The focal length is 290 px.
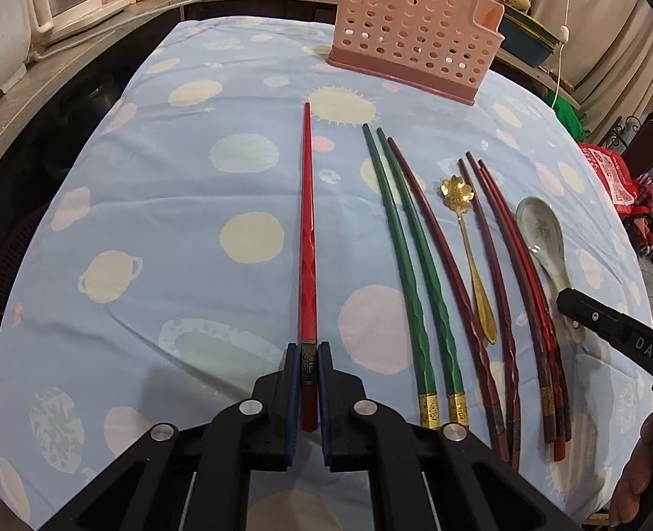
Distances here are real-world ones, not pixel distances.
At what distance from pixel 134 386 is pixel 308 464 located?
3.56 inches

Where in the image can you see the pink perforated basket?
(412, 31)

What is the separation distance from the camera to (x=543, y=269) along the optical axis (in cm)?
18.1

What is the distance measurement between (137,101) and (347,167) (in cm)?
22.4

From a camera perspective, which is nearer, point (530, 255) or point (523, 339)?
point (523, 339)

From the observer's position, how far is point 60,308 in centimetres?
11.5

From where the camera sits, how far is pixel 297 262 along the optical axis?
0.152m

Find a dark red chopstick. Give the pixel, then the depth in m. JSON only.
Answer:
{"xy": [452, 265], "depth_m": 0.164}

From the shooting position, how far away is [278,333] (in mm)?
133

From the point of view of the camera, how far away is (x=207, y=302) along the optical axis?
0.440ft

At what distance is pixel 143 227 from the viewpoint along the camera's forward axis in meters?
0.147

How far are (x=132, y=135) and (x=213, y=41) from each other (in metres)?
0.229

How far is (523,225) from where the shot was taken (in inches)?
7.80

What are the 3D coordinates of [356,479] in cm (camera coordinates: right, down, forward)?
(1.6, 9.7, 10.6)

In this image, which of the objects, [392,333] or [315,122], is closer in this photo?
[392,333]

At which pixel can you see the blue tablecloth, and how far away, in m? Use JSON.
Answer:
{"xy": [157, 196], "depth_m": 0.159}

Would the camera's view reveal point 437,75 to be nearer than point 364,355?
No

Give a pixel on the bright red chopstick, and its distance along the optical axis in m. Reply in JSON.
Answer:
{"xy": [306, 224], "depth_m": 0.160}

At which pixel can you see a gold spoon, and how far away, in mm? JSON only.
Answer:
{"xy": [457, 195], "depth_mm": 187}

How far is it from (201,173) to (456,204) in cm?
17.6

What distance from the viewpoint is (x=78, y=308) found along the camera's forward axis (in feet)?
0.388

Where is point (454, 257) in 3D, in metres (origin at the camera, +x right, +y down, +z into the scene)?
(0.080, -0.005, 0.170)
